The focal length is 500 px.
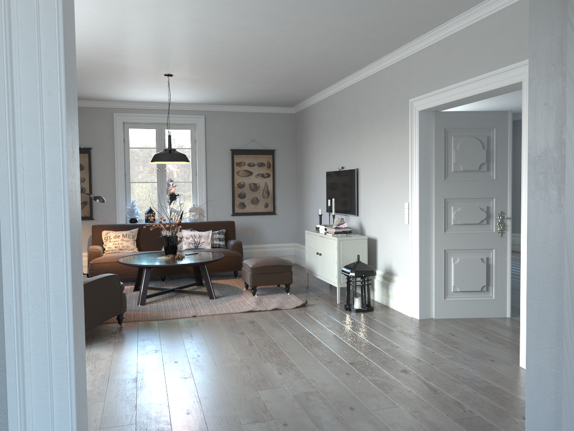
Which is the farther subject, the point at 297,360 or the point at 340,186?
the point at 340,186

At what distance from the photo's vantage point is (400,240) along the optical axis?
5.32 m

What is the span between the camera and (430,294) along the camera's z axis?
5000 mm

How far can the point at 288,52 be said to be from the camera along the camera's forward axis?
5.18 meters

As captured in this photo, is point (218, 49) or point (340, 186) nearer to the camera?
point (218, 49)

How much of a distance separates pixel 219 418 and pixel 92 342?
1979 millimetres

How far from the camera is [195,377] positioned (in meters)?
3.51

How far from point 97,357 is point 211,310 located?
1.63 metres

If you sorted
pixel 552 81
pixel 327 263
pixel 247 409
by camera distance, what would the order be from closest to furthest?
pixel 552 81
pixel 247 409
pixel 327 263

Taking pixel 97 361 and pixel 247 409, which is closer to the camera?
pixel 247 409

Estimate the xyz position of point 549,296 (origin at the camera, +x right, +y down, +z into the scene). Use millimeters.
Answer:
(875, 281, 1657)

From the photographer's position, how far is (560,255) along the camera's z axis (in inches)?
63.4

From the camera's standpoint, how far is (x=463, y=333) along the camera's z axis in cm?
449

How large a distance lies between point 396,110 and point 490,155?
108cm

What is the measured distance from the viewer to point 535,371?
173 cm

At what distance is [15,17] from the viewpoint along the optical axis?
41.7 inches

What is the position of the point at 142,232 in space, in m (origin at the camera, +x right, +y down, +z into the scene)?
(-2.18, 0.30, 7.52)

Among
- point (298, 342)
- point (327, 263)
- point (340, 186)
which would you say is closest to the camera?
point (298, 342)

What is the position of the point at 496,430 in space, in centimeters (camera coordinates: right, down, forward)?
(114, 118, 269)

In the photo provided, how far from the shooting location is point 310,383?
11.1 ft

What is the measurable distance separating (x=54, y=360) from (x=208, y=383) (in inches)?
96.0

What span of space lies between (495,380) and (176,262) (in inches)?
144

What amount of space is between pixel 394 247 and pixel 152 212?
4.24m
